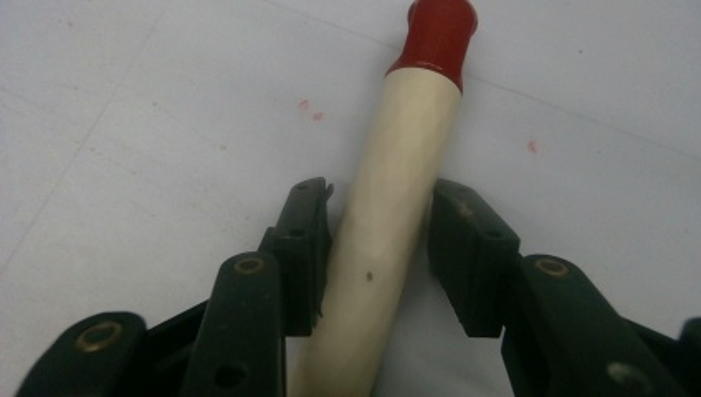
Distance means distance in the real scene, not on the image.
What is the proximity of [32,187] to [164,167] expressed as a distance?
42mm

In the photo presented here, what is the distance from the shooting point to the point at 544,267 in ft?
0.215

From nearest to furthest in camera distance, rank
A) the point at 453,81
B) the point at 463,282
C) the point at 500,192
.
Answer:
the point at 463,282, the point at 453,81, the point at 500,192

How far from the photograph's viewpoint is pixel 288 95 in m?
0.123

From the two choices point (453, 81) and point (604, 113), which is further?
point (604, 113)

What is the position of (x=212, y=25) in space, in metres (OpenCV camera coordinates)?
(-0.049, -0.062, 0.128)

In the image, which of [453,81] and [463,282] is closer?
[463,282]

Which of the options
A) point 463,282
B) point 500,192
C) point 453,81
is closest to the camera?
point 463,282

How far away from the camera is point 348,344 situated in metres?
0.082

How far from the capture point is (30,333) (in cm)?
10.4

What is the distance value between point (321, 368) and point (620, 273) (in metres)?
0.099

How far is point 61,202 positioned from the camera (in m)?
0.113

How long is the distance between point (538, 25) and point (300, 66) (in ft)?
0.293

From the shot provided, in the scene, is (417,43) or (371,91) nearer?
(417,43)

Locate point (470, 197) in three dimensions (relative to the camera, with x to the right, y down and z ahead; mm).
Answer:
(28, 0, 85)

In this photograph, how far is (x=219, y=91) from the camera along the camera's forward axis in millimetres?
123

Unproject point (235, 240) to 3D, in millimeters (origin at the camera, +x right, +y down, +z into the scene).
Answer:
(-36, 13, 112)

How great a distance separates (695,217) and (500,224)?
0.310 ft

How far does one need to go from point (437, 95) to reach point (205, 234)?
0.263ft

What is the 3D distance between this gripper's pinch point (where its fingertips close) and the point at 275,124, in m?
0.047

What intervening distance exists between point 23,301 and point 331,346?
0.315 feet

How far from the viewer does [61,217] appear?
0.367 ft

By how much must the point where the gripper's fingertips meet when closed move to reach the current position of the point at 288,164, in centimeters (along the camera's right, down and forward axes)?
(-2.9, -1.8, 0.5)

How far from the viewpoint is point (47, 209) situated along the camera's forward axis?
0.112 metres

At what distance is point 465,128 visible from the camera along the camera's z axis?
0.122 metres

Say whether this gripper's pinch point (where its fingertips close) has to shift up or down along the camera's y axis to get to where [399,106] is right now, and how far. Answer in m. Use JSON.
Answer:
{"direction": "up", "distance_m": 0.030}

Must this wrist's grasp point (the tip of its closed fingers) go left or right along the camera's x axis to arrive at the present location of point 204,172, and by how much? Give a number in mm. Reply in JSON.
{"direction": "left", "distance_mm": 56}
